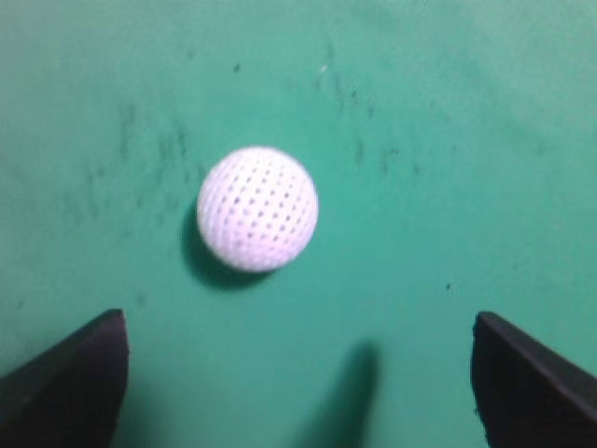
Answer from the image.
Question: Tell me how wide the ball is. [centimeters]
Answer: Roughly 4.1 centimetres.

